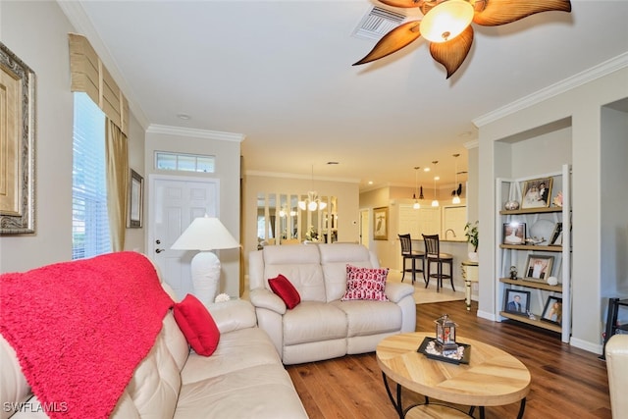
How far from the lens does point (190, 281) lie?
14.2ft

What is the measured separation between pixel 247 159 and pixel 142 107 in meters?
2.76

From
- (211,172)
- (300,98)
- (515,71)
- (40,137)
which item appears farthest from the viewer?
(211,172)

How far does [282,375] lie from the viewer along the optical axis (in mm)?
1527

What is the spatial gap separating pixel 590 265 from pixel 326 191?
5869 mm

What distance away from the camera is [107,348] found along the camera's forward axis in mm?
947

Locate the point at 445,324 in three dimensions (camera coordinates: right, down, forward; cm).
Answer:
(81, 70, 180)

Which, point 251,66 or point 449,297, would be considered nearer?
point 251,66

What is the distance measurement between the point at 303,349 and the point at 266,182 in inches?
217

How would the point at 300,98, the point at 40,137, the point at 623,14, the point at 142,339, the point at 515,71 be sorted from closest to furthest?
the point at 142,339, the point at 40,137, the point at 623,14, the point at 515,71, the point at 300,98

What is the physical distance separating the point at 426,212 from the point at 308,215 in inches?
145

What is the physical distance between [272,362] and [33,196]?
152 centimetres

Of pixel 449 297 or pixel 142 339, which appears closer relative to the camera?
pixel 142 339

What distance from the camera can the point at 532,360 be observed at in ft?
8.54

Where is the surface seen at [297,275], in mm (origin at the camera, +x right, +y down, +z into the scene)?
(-171, 694, 3104)

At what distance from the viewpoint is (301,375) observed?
2375 millimetres

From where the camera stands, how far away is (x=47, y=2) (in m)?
1.68

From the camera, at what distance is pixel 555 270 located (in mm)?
3365

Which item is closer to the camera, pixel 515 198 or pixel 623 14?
pixel 623 14

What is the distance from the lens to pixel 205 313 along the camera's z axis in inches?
74.9

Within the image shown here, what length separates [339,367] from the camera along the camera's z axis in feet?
8.18

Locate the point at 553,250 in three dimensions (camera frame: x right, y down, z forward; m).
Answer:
(2.55, 0.44, 3.12)

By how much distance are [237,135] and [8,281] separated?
4.04 meters
